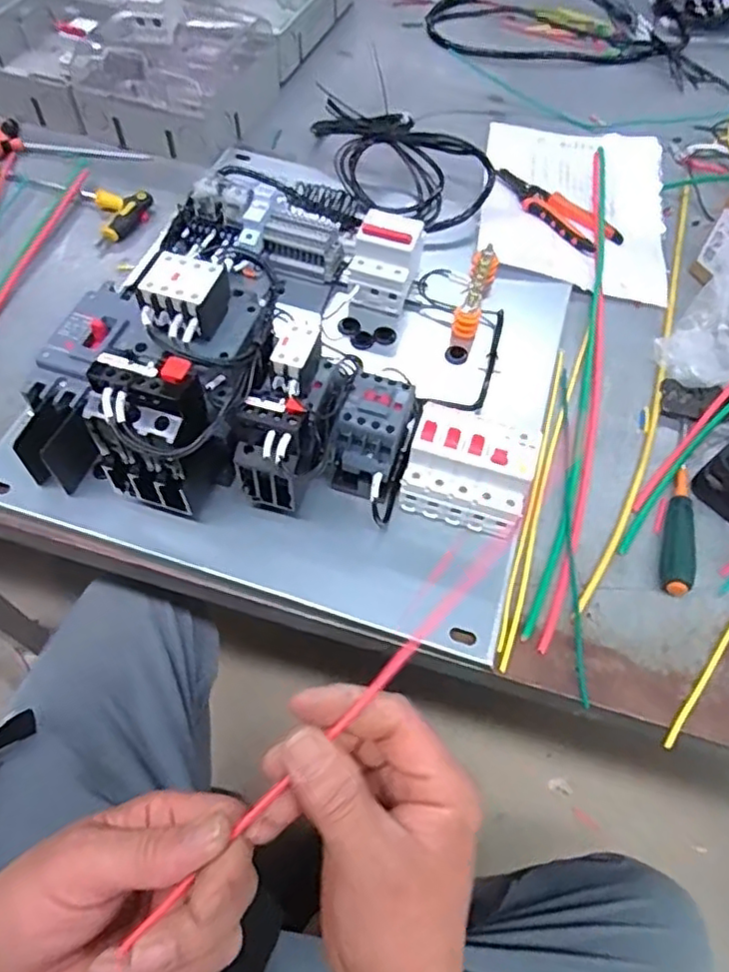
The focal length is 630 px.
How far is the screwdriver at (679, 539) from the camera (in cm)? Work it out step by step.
Opposite edges: (681, 468), (680, 597)
True span parallel to the image plane ≈ 10.5 cm
Apparent span = √((681 − 680)² + (597 − 468)²) = 129 px
Distance from the camera = focal length × true span / apparent span = 630 × 10.5 / 129 = 51.3 cm
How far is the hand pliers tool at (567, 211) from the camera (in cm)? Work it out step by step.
Opposite edges: (496, 171), (619, 245)
True span parallel to the image plane ≈ 16.5 cm
Apparent span = √((619 − 496)² + (245 − 171)²) = 144 px
Distance from the camera = focal length × true span / apparent span = 630 × 16.5 / 144 = 72.2 cm
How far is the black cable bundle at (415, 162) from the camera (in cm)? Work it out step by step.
Opposite edges: (310, 127), (484, 203)
True span parallel to the image plane ≈ 21.7 cm
Apparent span = √((484 − 310)² + (203 − 127)²) = 190 px
Distance from the camera = focal length × true span / apparent span = 630 × 21.7 / 190 = 72.0 cm
